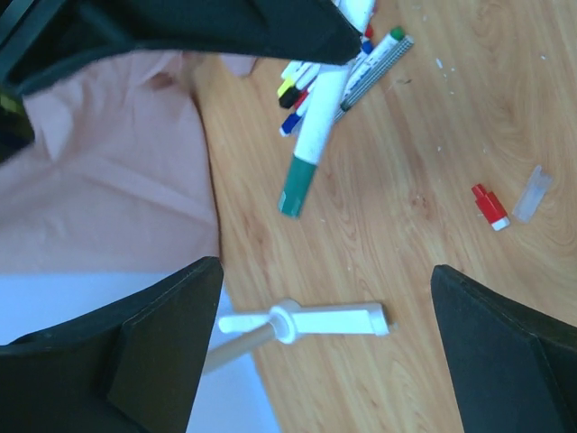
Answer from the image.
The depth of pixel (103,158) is 54.5 cm.
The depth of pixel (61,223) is 53.1 cm.
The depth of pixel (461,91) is 30.3 cm.
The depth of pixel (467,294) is 10.7 cm.
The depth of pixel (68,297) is 58.6 cm.
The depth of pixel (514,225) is 30.0 cm.
